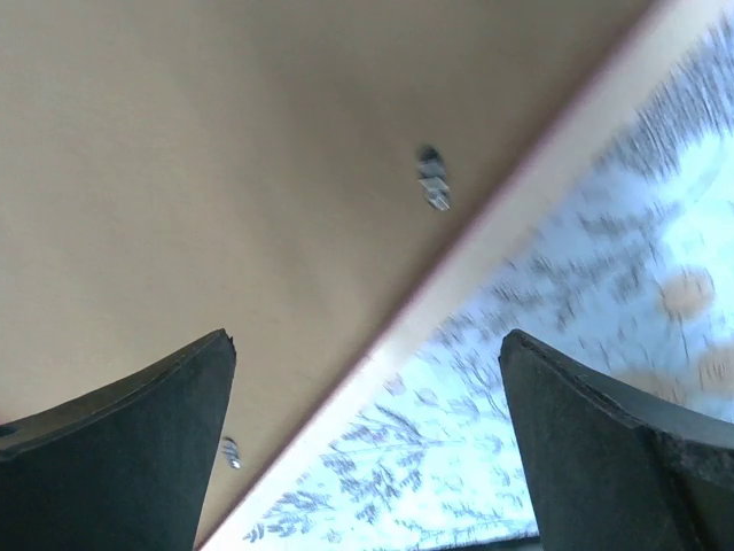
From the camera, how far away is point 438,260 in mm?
200

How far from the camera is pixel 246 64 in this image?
185 mm

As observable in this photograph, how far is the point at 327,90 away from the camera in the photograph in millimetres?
182

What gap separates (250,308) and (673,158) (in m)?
0.180

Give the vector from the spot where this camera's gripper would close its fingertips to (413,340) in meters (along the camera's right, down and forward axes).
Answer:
(0.021, 0.008, 0.069)

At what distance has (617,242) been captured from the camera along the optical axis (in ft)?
0.608

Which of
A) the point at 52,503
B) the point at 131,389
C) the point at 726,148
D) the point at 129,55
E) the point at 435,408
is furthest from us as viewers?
the point at 435,408

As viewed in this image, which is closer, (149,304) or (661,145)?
(661,145)

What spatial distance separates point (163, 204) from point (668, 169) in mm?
201

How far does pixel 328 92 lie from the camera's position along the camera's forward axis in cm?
18.2

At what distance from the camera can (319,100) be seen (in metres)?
0.184

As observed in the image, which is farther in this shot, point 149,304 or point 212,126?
point 149,304

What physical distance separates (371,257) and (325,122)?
0.056 metres

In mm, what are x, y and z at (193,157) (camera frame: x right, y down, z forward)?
(-72, -49, 207)

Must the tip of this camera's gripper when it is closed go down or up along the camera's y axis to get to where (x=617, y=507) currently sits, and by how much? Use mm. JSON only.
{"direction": "down", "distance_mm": 17}

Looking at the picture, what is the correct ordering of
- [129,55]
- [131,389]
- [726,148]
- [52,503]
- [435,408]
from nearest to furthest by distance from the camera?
[52,503] < [131,389] < [726,148] < [129,55] < [435,408]

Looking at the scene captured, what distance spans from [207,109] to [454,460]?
0.655ft

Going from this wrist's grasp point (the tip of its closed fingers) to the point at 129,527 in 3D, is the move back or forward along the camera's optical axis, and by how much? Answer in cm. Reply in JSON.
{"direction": "back", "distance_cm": 6.4}

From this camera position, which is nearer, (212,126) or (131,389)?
(131,389)

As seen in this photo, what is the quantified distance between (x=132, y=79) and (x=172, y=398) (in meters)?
0.155

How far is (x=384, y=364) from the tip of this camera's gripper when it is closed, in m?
0.076

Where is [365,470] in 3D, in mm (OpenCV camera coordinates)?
(-1, 106, 268)

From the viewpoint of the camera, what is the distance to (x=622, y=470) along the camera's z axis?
0.077m

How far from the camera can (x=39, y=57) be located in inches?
8.32

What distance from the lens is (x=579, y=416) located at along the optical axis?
92mm

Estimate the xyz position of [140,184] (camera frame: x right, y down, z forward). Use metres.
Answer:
(-0.101, -0.040, 0.220)
